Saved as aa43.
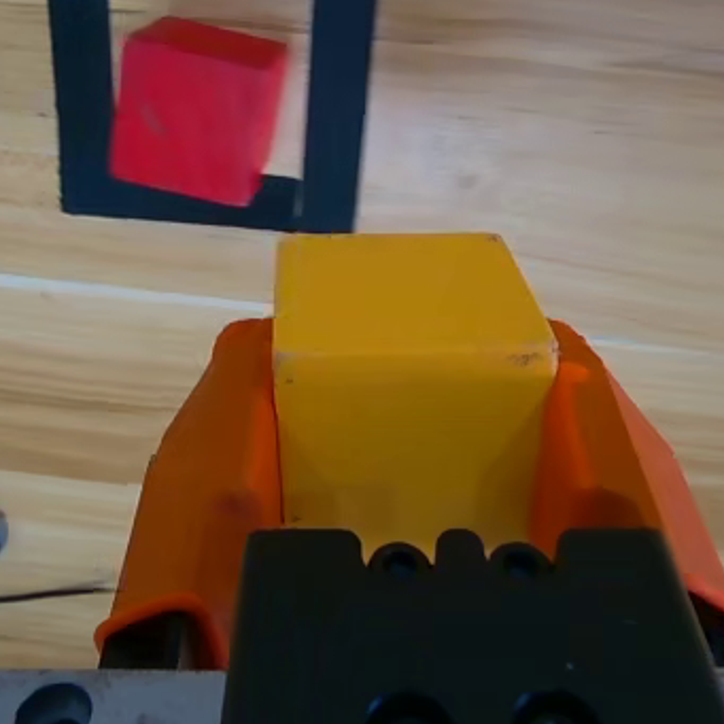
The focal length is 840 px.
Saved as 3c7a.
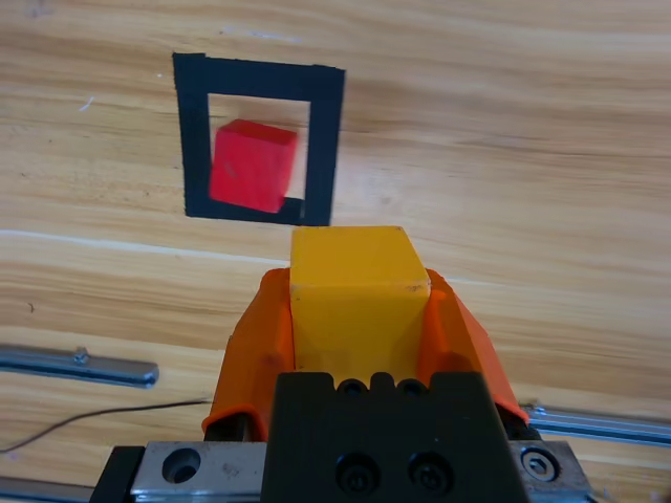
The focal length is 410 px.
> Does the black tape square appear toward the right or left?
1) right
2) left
2
